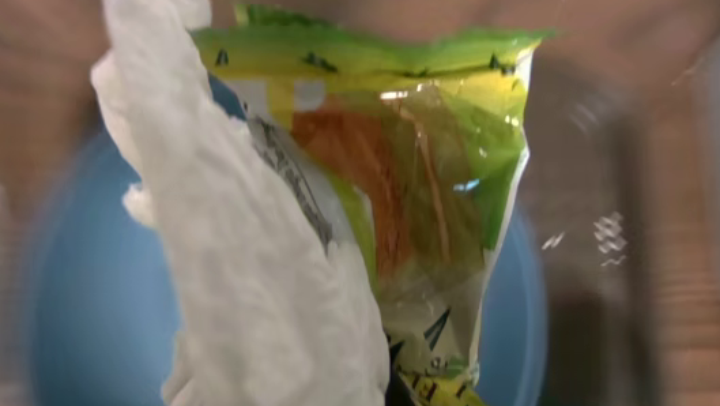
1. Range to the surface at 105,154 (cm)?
16.7 cm
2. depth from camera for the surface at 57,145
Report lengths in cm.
19.9 cm
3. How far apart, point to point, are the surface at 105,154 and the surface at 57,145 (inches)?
2.1 in
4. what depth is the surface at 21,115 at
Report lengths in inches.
7.8 in
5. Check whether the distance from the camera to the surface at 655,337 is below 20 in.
yep
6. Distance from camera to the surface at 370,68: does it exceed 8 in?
nope
